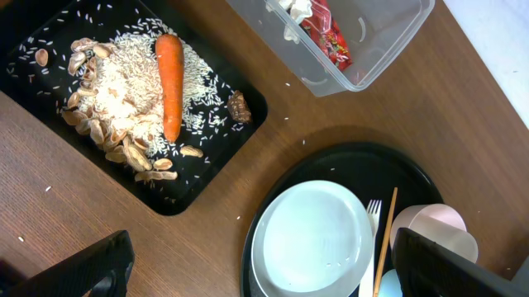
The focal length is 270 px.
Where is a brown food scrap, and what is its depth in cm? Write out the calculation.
Position in the image: (237, 106)
Edge pixels: (232, 95), (244, 122)
Span in the image = sqrt((244 - 232)^2 + (122 - 95)^2) = 30 px
True span ≈ 3.8 cm
Depth = focal length * true span / span in the image = 270 * 3.8 / 30 = 34.2 cm
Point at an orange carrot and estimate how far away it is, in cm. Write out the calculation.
Position in the image: (169, 50)
Edge pixels: (167, 35), (177, 135)
Span in the image = sqrt((177 - 167)^2 + (135 - 35)^2) = 100 px
True span ≈ 11.8 cm
Depth = focal length * true span / span in the image = 270 * 11.8 / 100 = 31.9 cm
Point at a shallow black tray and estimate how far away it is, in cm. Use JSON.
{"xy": [364, 166], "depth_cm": 42.1}
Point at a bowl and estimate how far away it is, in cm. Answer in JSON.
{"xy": [312, 238], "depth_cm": 39.2}
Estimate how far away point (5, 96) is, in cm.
29.0
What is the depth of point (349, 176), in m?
0.412
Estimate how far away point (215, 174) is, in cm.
34.8
